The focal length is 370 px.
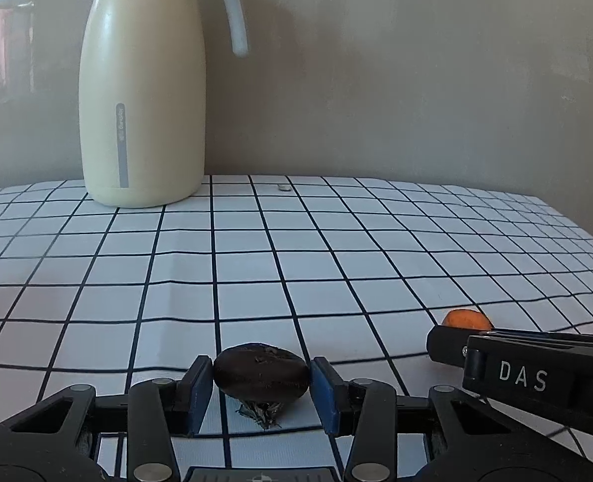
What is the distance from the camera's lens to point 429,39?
1.417 feet

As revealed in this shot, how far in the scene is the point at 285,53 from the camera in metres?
0.41

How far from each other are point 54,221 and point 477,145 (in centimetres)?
56.8

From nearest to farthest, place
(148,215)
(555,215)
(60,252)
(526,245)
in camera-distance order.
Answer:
1. (60,252)
2. (148,215)
3. (526,245)
4. (555,215)

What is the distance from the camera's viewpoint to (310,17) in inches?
15.53

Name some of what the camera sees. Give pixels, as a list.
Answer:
- orange fruit [466,319]

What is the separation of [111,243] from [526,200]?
0.60 m

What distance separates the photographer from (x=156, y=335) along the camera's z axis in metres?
0.19

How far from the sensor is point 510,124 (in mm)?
512

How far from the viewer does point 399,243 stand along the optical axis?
1.073 feet

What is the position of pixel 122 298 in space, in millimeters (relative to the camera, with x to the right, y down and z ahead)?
(-110, 35, 215)

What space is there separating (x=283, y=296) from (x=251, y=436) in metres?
0.11

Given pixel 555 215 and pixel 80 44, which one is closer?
pixel 80 44

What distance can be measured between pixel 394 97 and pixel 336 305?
0.34m

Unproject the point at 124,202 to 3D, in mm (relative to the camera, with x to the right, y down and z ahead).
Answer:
(-162, -39, 324)

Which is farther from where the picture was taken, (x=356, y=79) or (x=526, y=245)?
(x=356, y=79)

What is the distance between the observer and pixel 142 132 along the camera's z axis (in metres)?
0.30

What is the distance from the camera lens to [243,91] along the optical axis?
41.8cm
